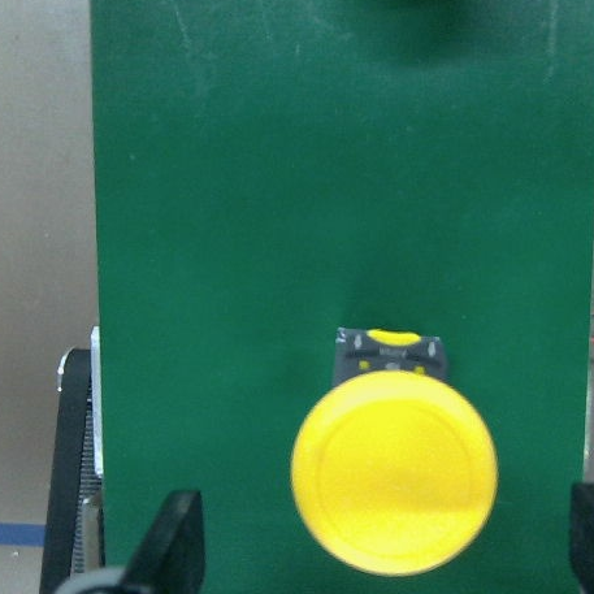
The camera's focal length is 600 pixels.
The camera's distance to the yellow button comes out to 140 mm.
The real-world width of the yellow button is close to 47 mm.
